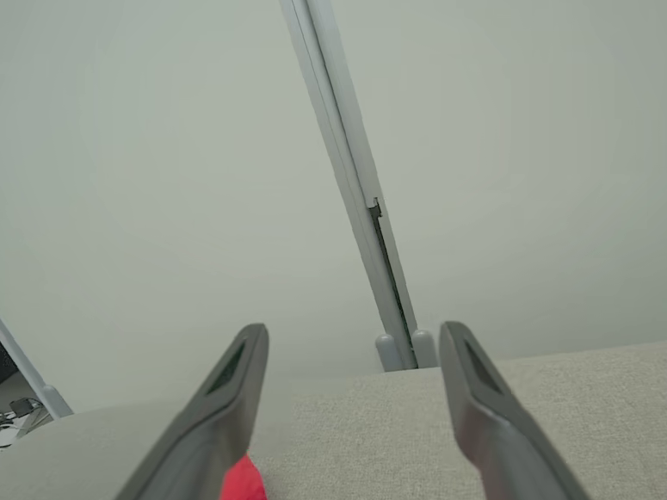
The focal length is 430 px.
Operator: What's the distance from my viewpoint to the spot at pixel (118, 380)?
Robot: 1052 mm.
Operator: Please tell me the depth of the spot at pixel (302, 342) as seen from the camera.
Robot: 863 mm.
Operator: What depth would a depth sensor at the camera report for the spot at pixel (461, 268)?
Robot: 718 mm.
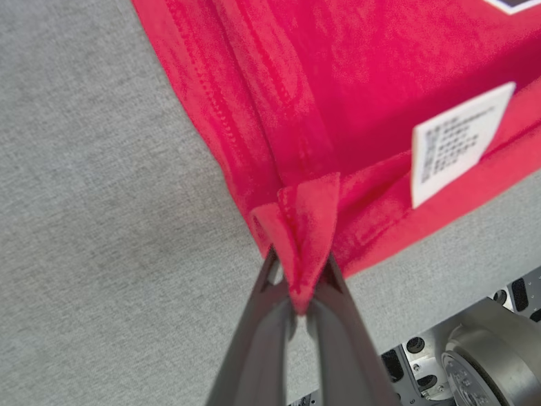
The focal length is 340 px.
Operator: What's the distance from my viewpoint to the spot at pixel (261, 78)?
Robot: 132 mm.
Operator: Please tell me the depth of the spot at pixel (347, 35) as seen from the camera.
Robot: 135 mm.
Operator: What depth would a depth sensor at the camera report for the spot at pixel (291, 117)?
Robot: 138 mm.
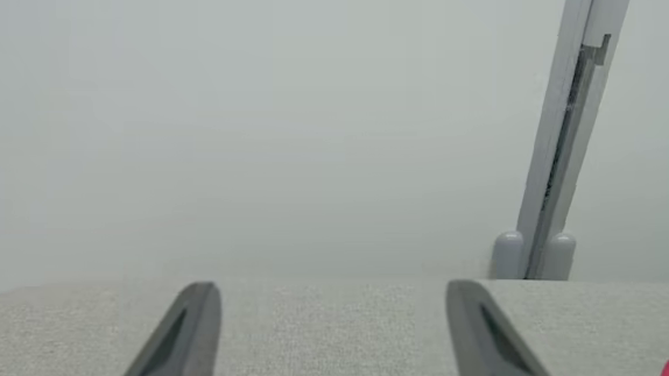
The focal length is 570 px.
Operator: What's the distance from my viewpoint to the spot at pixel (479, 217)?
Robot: 770 mm.
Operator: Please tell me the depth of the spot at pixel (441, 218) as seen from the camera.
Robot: 771 mm.
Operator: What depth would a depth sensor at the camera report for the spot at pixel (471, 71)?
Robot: 685 mm.
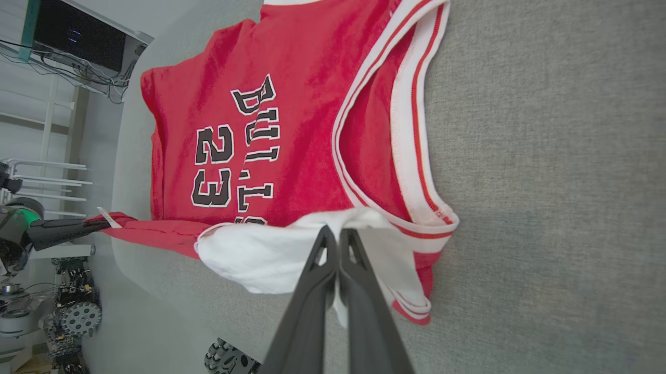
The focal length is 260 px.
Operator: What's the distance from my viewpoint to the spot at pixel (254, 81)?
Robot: 253 mm.
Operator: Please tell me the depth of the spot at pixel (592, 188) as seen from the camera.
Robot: 111 mm.
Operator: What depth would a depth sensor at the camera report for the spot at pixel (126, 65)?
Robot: 1474 mm.
